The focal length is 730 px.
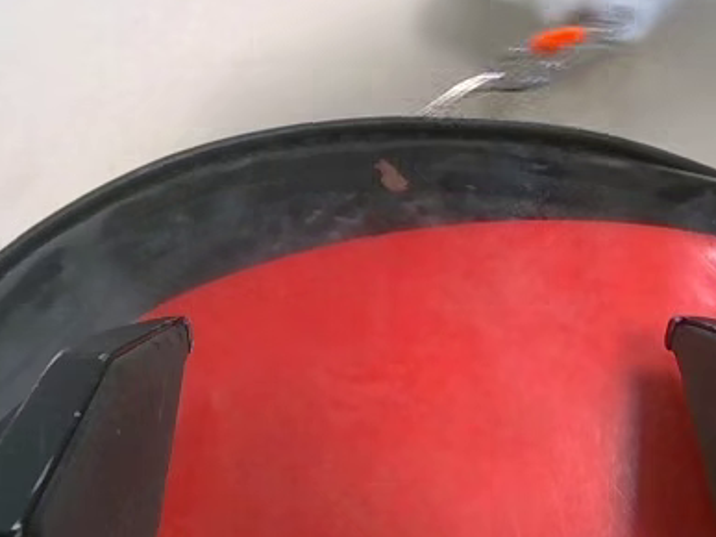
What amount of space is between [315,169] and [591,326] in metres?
0.063

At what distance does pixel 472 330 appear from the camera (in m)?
0.116

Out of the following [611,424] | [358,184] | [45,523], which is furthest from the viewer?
[358,184]

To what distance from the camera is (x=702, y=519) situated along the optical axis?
9.3 cm

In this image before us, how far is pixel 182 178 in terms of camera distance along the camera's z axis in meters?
0.150

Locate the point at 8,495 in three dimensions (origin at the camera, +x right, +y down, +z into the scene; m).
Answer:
(-0.029, 0.019, 0.061)

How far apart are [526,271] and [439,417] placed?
0.099 ft

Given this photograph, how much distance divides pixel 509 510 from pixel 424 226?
0.054 m

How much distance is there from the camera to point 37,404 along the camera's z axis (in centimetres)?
7.0

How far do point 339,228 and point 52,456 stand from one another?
0.260 feet

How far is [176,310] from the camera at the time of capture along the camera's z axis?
13.0 centimetres

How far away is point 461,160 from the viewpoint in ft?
0.457

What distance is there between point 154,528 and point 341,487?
0.089 ft

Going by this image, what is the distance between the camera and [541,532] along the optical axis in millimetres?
94

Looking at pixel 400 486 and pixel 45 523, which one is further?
pixel 400 486

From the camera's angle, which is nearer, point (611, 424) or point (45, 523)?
point (45, 523)

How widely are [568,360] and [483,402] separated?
1.5cm

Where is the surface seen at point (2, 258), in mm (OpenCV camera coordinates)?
(-70, -2, 144)

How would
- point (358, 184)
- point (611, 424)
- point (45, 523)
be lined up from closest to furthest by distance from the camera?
1. point (45, 523)
2. point (611, 424)
3. point (358, 184)

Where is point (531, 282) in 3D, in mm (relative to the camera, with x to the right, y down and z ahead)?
(28, 2, 119)

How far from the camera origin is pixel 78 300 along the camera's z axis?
0.448ft

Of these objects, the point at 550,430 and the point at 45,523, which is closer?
the point at 45,523

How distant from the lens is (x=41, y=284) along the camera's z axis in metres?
0.139
